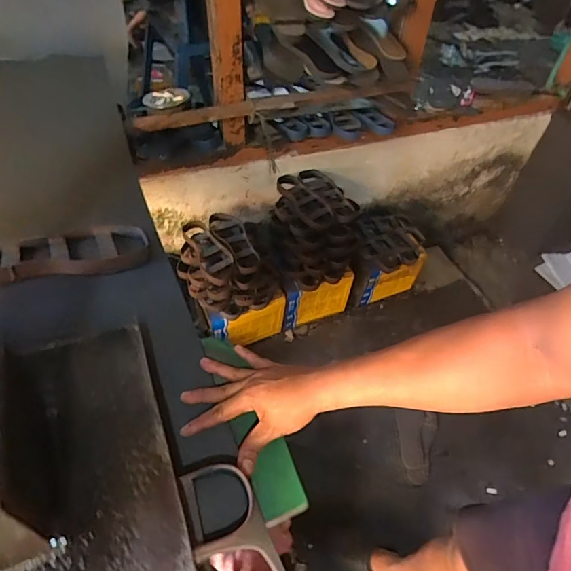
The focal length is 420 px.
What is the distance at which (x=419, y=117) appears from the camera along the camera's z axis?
4.261ft

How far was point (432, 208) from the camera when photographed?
5.579 feet

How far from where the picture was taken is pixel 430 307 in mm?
1640

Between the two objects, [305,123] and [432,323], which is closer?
[305,123]

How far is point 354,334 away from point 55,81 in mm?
1196

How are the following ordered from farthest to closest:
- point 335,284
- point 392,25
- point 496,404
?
point 335,284
point 392,25
point 496,404

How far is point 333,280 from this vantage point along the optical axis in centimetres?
143.0

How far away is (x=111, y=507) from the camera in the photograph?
0.39m

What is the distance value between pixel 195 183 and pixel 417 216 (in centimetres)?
94.4

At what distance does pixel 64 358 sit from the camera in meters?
0.47

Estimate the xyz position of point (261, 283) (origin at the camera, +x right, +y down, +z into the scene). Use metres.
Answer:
(-0.069, -0.007, 1.250)

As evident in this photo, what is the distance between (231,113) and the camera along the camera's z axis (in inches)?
41.77

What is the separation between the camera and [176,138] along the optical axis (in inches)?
41.97

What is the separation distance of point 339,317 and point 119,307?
102.4cm

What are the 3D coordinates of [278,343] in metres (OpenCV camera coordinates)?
(-0.022, 0.209, 1.524)

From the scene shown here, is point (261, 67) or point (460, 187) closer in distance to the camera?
point (261, 67)

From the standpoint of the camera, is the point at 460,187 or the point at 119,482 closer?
the point at 119,482

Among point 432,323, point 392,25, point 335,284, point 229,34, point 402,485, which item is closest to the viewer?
point 229,34

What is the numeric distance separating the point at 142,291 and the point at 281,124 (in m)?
0.74

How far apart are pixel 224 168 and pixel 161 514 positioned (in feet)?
3.20

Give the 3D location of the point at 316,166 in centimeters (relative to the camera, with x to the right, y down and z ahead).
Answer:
(9.7, -37.6, 129.9)

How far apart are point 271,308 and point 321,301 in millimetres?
215

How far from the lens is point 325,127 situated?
4.099 ft
